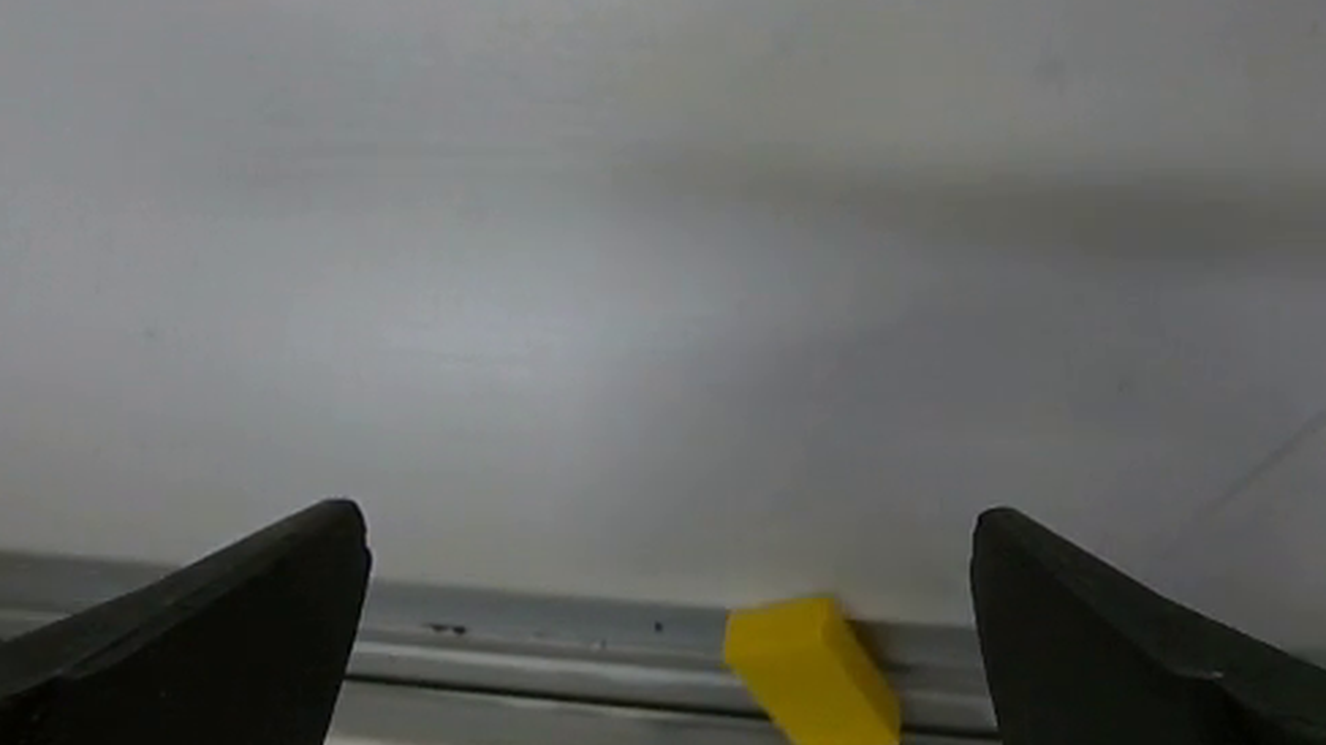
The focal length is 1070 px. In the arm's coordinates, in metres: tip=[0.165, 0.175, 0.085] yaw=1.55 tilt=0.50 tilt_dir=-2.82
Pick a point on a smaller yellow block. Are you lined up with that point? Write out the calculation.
Smaller yellow block: pixel (800, 659)
Going straight down, the gripper lands at: (745, 348)
Error right in the picture ≈ 0.014 m
Error up in the picture ≈ -0.068 m
Picture right, in the arm's axes = (cos(yaw), sin(yaw)) = (cos(1.55), sin(1.55)) = (0.021, 1.000)
Picture up, in the arm's axes = (-sin(yaw), cos(yaw)) = (-1.000, 0.021)
Move = error right × picture right + error up × picture up = 0.014 × (0.021, 1.000) + (-0.068) × (-1.000, 0.021) = (0.068, 0.013) m
Goal = tip + move = (0.165, 0.175) + (0.068, 0.013) = (0.233, 0.188) m
Length of the move = √(0.068² + 0.013²) = 0.069 m
Lined up (within 0.02 m)? 0.069 ≥ 0.02, so no
